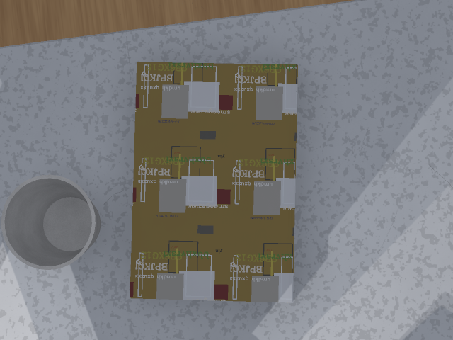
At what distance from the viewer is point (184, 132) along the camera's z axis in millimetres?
1092

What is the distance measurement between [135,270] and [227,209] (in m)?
0.100

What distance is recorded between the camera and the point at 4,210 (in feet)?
3.333

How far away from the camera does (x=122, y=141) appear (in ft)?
3.677

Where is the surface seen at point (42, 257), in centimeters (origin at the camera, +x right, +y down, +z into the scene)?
(-16.2, 7.7, 105.0)

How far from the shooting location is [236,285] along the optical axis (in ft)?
3.547

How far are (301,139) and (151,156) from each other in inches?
5.54

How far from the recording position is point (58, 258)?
105.9cm

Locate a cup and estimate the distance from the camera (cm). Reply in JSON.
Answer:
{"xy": [49, 222], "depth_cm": 111.6}

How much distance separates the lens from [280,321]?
1.103 metres

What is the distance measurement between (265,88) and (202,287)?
19.0 cm

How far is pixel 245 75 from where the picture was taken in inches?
43.00

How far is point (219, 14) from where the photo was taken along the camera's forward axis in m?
1.754

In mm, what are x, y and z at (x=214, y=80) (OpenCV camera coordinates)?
(-11, -82, 1093)

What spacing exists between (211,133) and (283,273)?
5.61 inches
